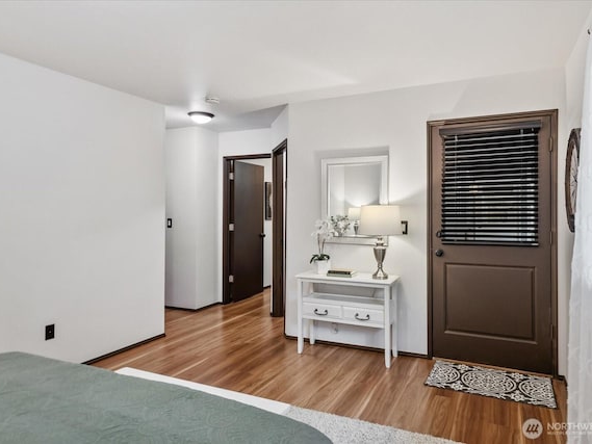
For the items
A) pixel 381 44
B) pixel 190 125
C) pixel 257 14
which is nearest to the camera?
pixel 257 14

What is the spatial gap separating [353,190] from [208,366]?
1995 millimetres

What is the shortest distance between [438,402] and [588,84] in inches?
80.0

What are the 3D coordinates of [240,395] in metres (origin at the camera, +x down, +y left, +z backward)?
(1.07, 0.34, -2.61)

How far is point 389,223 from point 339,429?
1.70 metres

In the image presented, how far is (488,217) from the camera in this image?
11.4 ft

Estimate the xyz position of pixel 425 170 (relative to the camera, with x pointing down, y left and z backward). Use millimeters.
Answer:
(-450, -1114, -3697)

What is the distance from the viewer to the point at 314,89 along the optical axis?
12.4ft

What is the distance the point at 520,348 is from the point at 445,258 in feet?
2.92

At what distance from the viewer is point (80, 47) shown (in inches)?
111

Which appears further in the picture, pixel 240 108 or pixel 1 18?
pixel 240 108

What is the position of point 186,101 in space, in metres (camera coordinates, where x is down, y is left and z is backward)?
(-1.19, 1.08, -4.15)

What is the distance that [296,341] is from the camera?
165 inches

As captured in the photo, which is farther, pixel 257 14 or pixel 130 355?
pixel 130 355

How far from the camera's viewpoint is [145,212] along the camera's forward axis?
415 cm

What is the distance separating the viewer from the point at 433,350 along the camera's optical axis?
369 cm

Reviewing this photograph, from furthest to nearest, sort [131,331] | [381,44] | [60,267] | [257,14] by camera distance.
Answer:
[131,331]
[60,267]
[381,44]
[257,14]

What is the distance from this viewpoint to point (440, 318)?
12.0 feet

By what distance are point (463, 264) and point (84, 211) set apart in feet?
10.5

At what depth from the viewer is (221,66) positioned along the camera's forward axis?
3187 millimetres

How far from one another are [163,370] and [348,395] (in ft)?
4.82

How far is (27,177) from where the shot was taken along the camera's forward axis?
10.1 ft

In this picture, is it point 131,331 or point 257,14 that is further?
point 131,331
